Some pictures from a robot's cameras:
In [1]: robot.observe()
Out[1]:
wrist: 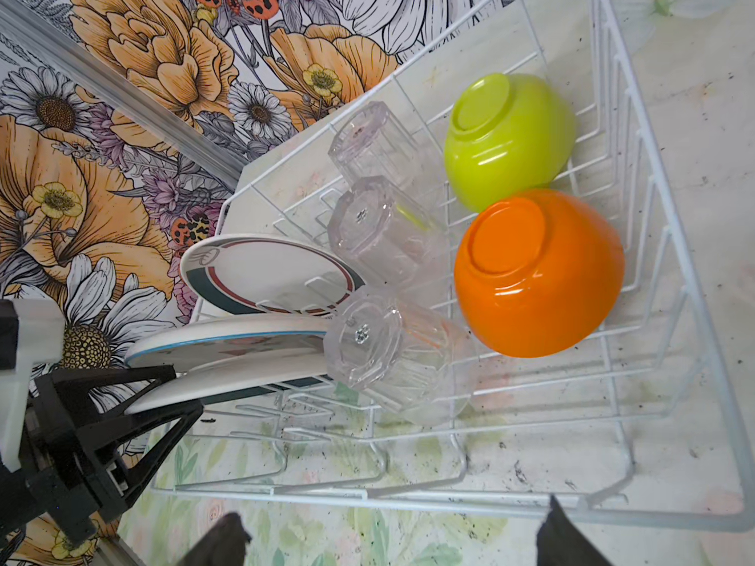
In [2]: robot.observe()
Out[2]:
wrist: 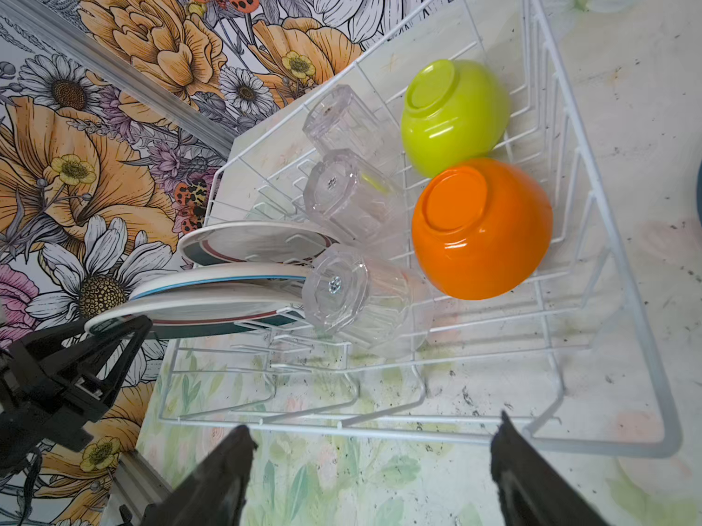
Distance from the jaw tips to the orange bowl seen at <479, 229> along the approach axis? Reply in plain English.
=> Counting only the direction the gripper points, the orange bowl seen at <479, 229> is ahead of the jaw tips by 14.6 centimeters.
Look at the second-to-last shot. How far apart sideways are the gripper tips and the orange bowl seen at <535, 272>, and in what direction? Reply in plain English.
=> Laterally, the orange bowl seen at <535, 272> lies away from the gripper tips by 9.0 centimeters right.
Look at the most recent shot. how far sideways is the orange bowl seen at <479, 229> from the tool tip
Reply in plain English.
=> Seen from the wrist camera, the orange bowl seen at <479, 229> is offset from the fingertips by 7.9 centimeters right.
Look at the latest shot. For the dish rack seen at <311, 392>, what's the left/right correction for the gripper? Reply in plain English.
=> The side-to-side move that centers the gripper on the dish rack seen at <311, 392> is 6.9 centimeters left.
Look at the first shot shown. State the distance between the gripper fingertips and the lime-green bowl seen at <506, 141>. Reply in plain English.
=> From the fingertips, the distance to the lime-green bowl seen at <506, 141> comes to 27.2 centimeters.
